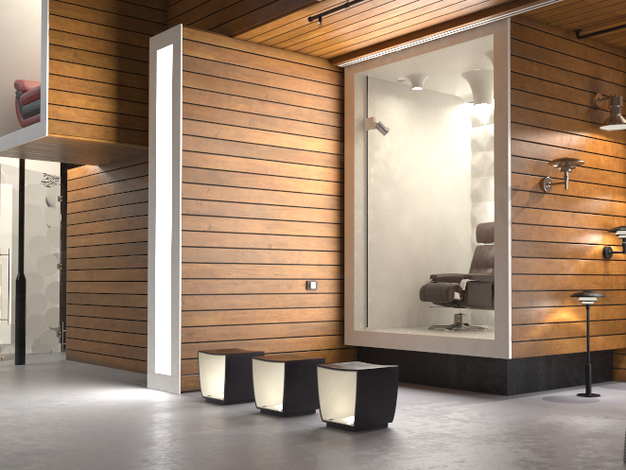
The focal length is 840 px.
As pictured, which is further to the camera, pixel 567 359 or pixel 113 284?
pixel 113 284

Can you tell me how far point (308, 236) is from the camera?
25.8 ft

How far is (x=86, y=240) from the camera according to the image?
9.77 m

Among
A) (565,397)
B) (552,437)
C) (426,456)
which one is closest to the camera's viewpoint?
(426,456)

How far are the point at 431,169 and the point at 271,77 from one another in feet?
6.62

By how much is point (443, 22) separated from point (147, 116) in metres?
3.04

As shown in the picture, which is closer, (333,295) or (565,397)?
(565,397)

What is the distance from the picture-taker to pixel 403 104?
27.7 feet

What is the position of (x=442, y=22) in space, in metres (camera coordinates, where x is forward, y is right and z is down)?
(6.90, 1.06, -1.75)

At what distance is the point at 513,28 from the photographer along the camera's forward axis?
6.64 meters

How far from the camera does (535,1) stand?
6.17 meters

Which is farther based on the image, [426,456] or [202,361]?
[202,361]

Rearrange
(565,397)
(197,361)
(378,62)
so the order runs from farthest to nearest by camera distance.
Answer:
(378,62) > (197,361) > (565,397)

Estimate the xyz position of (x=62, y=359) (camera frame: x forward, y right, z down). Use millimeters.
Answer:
(10150, -2970, 1490)

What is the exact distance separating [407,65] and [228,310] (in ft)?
9.07

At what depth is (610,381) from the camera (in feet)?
24.9

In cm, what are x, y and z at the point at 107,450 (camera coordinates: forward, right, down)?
(465, -113, 119)

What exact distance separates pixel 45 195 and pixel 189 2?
4.08m

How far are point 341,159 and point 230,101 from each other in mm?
1318

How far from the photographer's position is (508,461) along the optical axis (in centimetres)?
422

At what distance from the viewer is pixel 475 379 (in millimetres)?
6951

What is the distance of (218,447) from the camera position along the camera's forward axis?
4.69 meters

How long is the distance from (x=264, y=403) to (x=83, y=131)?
332 cm
